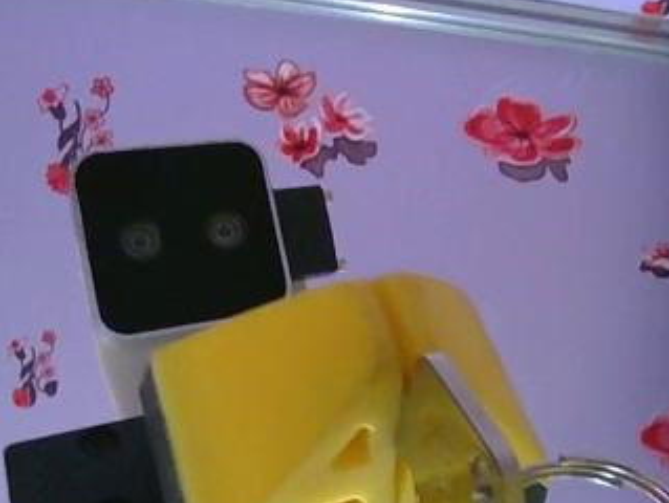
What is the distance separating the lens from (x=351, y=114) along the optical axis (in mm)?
816

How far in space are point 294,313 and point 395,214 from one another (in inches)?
27.41

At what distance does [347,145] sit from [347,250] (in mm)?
104

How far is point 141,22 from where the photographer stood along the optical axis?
0.828 meters

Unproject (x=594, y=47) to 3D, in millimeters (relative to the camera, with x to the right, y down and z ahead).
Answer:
(270, -214, 829)

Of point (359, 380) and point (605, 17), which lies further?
point (605, 17)

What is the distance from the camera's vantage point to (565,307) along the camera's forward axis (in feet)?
2.558

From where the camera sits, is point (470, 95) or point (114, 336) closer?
point (114, 336)

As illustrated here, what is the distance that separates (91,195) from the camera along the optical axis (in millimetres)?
180

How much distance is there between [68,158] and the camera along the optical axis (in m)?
0.804

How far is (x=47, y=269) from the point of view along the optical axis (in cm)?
78.5

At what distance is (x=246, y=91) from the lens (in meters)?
0.818

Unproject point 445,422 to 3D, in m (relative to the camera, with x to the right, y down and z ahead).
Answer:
(0.013, 0.021, 0.097)

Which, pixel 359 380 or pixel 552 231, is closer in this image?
pixel 359 380

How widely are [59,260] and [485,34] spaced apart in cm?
46.2

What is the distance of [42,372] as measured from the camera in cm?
76.8

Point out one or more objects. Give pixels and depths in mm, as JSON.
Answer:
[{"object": "brass key", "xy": [464, 453], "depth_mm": 96}]

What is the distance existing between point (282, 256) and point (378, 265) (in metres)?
0.604
